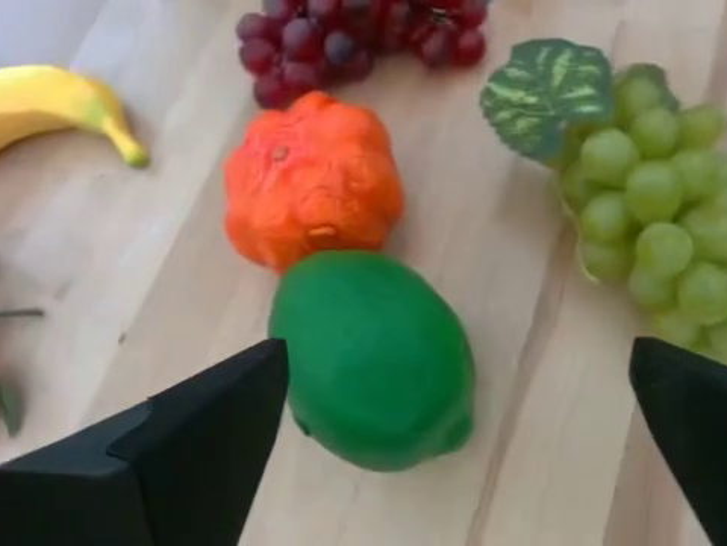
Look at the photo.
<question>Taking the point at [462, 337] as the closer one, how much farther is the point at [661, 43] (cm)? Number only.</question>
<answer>5.8</answer>
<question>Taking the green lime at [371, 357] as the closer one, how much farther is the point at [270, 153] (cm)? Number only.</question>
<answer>4.1</answer>
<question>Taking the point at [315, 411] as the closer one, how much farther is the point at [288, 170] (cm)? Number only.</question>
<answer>3.0</answer>
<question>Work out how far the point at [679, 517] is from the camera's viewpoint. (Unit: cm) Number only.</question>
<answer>16.5</answer>
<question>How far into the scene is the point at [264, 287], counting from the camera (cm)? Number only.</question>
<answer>24.5</answer>
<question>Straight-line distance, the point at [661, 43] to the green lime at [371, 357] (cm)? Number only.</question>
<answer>21.5</answer>
